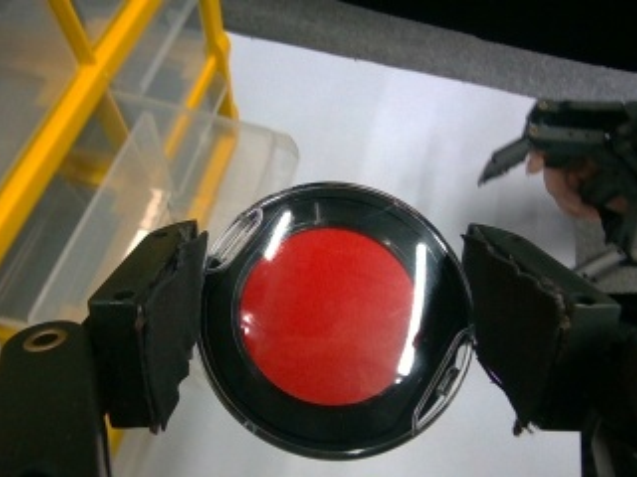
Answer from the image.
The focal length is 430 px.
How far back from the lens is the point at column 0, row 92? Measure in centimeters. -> 15.2 centimeters
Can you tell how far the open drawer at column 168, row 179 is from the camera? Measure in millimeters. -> 245 millimeters
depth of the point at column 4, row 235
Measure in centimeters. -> 15.9 centimeters
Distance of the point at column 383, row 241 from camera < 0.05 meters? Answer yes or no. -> no
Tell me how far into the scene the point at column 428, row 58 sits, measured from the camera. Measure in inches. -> 52.2 inches
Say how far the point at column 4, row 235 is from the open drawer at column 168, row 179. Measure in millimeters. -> 99 millimeters
